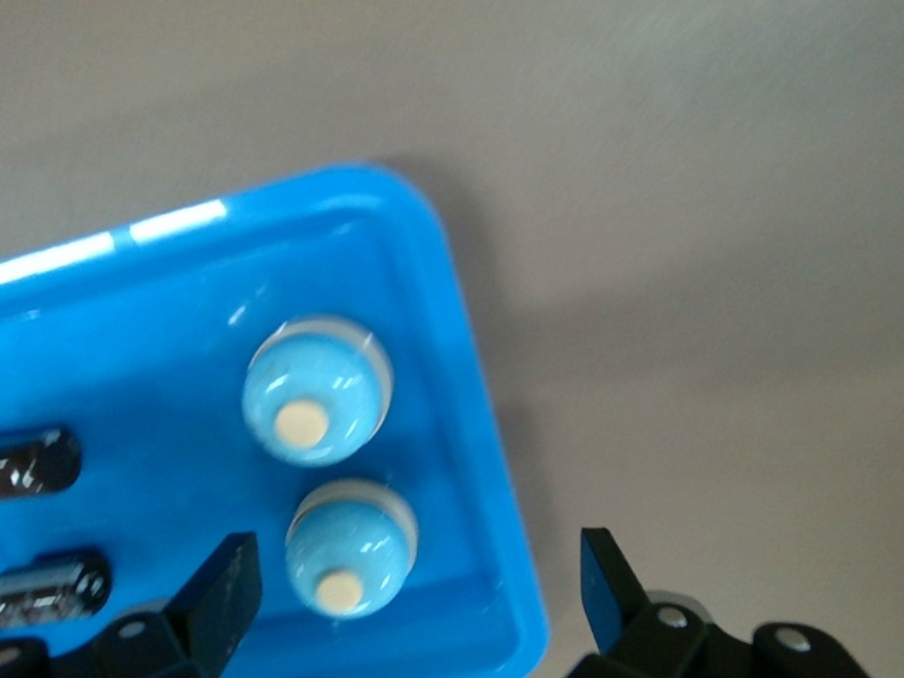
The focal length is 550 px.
Question: For alignment with the blue tray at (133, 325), would you move the gripper left or right?
Answer: left

Question: camera to the blue tray distance pls
Report lengths in centimetres.
Answer: 24.9

